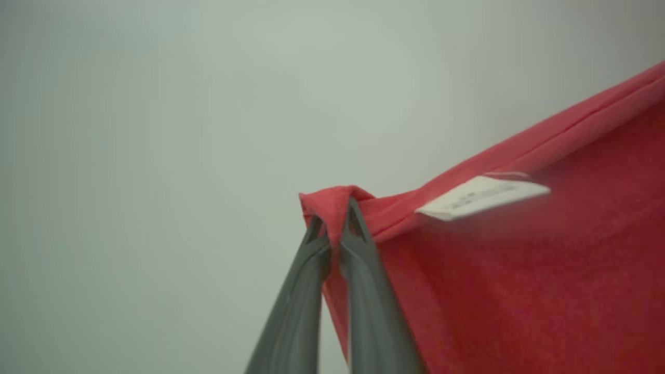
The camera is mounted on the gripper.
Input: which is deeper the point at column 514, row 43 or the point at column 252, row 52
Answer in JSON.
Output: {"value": "point at column 514, row 43"}
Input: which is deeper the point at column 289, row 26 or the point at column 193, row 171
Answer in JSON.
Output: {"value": "point at column 289, row 26"}
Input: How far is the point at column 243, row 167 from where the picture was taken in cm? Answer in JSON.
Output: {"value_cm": 49.0}
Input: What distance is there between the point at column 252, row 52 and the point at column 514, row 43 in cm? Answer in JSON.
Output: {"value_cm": 70.3}
